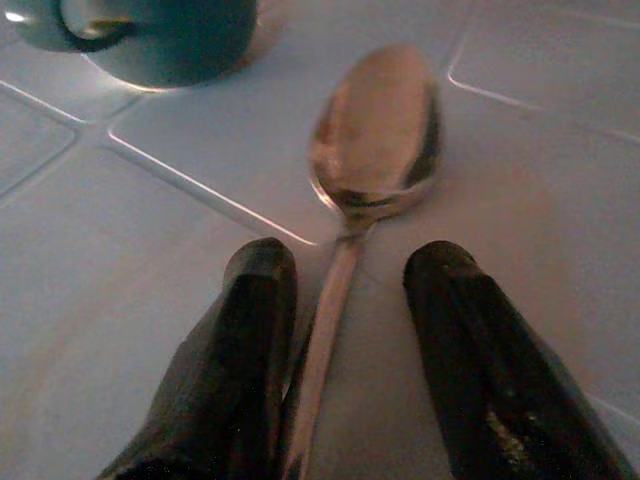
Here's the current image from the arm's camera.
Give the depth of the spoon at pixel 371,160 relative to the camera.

11.6 centimetres

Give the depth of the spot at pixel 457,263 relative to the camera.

8.5 centimetres

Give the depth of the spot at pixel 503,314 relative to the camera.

6.9 centimetres

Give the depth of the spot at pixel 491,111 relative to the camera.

14.4 centimetres

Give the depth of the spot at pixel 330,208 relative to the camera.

11.8 centimetres

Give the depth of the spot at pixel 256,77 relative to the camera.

15.7 centimetres

